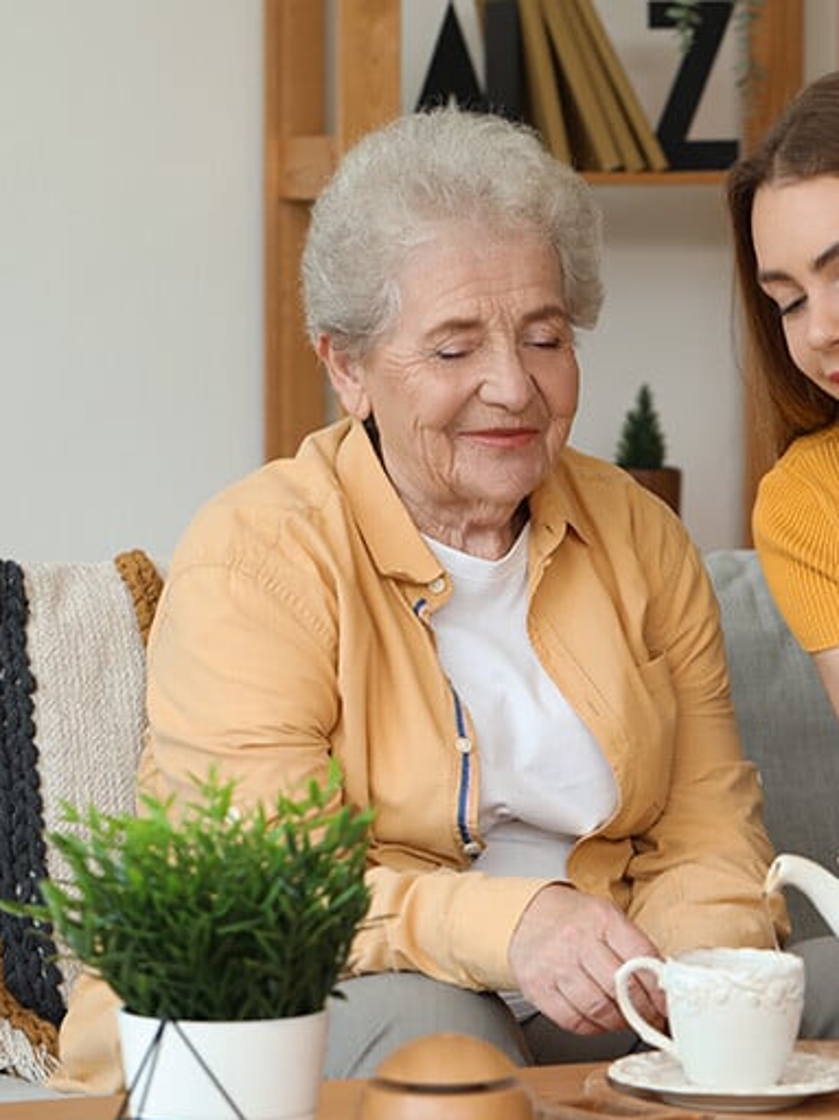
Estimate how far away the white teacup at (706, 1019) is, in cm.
212.4
